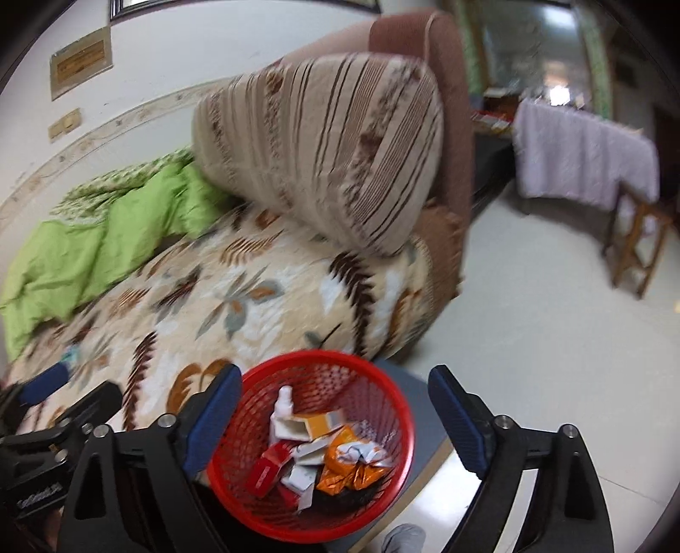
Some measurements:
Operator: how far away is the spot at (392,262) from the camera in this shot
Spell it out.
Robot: Four hundred twenty-eight millimetres
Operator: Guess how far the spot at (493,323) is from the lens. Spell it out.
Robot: Seven hundred ninety-one millimetres
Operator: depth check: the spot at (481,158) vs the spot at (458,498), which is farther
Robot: The spot at (481,158)
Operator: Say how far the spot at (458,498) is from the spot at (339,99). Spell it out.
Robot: Eight hundred twenty-three millimetres
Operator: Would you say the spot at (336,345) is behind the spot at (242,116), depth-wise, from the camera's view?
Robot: No
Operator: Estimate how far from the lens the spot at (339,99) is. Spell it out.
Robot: Two hundred ninety millimetres
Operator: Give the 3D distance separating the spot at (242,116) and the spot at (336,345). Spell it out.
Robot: Five hundred twenty-nine millimetres
